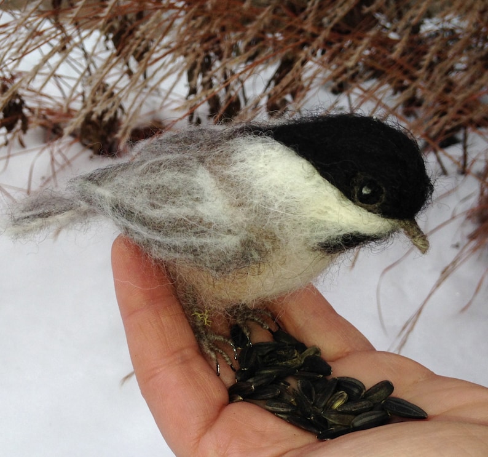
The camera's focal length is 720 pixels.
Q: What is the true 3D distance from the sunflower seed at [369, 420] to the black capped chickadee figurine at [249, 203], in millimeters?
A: 70
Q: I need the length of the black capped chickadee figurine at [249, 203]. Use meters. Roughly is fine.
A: 0.11
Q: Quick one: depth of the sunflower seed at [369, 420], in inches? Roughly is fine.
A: 8
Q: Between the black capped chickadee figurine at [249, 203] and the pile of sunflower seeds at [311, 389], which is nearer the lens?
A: black capped chickadee figurine
